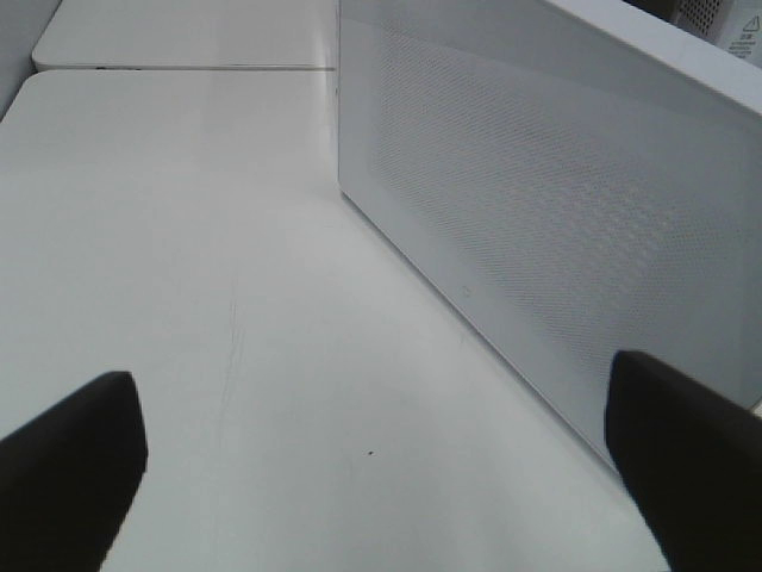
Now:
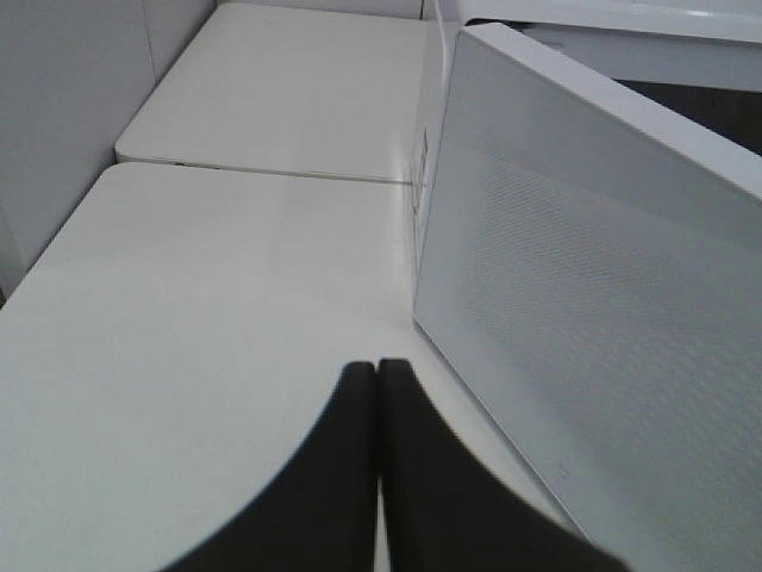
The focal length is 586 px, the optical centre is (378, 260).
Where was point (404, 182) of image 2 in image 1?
[327, 68]
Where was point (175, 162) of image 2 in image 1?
[96, 66]
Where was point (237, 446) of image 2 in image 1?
[188, 310]
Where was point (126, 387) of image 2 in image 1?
[80, 273]
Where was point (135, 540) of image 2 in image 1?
hidden
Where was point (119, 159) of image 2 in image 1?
[39, 68]
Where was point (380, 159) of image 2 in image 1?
[302, 47]
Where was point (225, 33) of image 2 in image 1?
out of view
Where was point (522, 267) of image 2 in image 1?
[417, 119]
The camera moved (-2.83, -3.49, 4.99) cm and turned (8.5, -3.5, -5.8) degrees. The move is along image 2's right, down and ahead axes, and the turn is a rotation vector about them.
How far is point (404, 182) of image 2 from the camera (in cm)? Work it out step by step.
Same point in image 1: (327, 68)
Lens distortion: small
With the camera's turn undone = (327, 68) rotated by (-8.5, 3.5, 5.8) degrees = (379, 159)
Disparity in x = 379 − 404 = -25 px
Pixels from centre = 379 − 378 = 1 px
Depth = (focal length × move right − pixels from centre × move ahead) / disparity = (586 × (-2.83) − 1 × 4.99) / (-25) = (-1658.38 − 4.99) / (-25) = -1663.37 / (-25) = 66.5 cm
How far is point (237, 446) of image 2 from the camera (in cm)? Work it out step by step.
Same point in image 1: (188, 310)
Lens distortion: small
With the camera's turn undone = (188, 310) rotated by (-8.5, 3.5, 5.8) degrees = (215, 380)
Disparity in y = 380 − 446 = -66 px
Pixels from centre = 380 − 260 = 120 px
Depth = (focal length × move down − pixels from centre × move ahead) / disparity = (586 × (-3.49) − 120 × 4.99) / (-66) = (-2045.14 − 598.8) / (-66) = -2643.94 / (-66) = 40.1 cm
